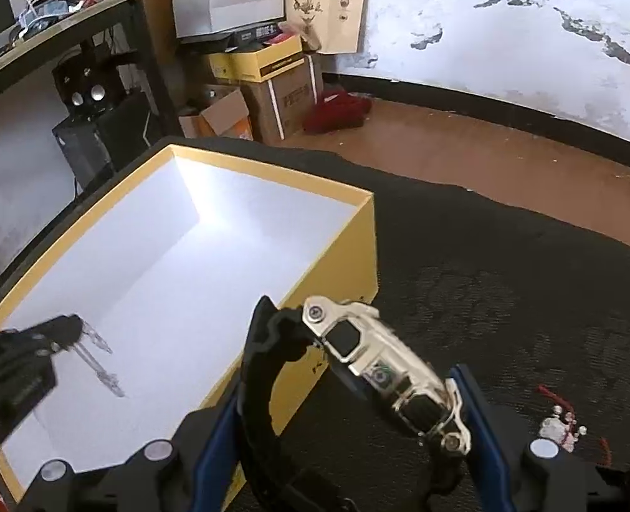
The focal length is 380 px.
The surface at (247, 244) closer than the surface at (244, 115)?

yes

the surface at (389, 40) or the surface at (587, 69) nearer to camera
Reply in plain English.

Should be the surface at (587, 69).

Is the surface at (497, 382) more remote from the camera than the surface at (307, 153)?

no

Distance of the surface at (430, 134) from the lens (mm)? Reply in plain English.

Estimated at 1344 millimetres.

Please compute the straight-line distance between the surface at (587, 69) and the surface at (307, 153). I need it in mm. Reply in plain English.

Close to 1178 millimetres.

